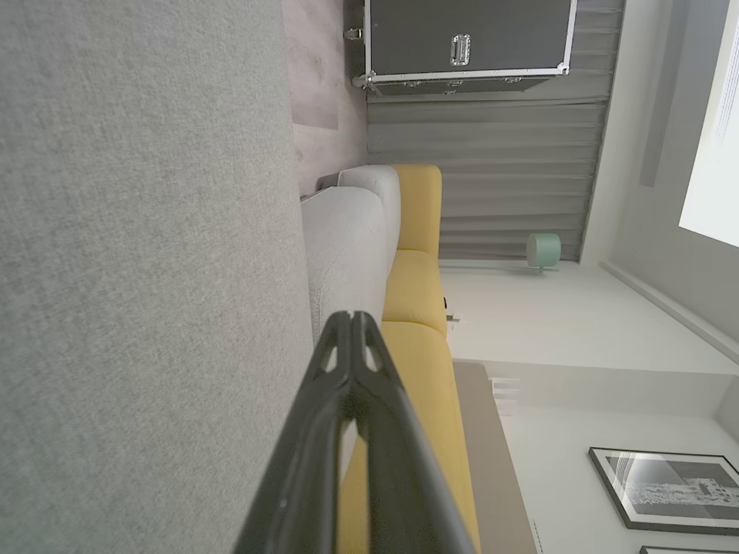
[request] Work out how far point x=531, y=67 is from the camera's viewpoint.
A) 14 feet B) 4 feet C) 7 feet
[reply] C
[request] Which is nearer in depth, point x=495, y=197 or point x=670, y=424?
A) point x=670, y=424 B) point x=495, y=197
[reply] A
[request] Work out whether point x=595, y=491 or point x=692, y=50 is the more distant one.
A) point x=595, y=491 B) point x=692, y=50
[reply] B
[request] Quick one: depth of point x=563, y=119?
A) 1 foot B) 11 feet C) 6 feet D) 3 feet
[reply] B
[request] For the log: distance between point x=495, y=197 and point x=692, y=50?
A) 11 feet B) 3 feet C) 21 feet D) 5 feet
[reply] D
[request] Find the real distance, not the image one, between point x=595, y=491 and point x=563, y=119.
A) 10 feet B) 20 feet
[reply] A
